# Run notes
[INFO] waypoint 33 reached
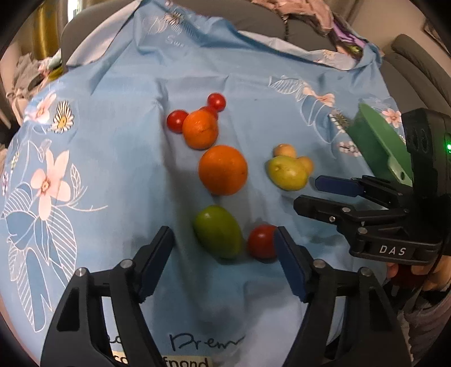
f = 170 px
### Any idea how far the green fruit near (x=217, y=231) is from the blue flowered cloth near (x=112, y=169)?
Around 125 millimetres, point to point.

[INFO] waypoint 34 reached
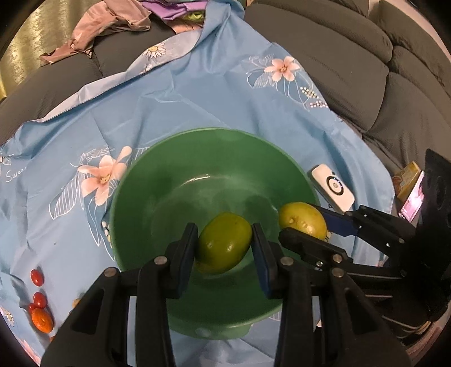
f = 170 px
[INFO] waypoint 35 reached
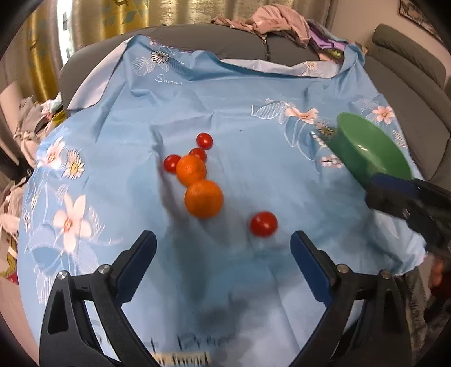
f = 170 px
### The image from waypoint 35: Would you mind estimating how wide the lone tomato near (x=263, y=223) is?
32 millimetres wide.

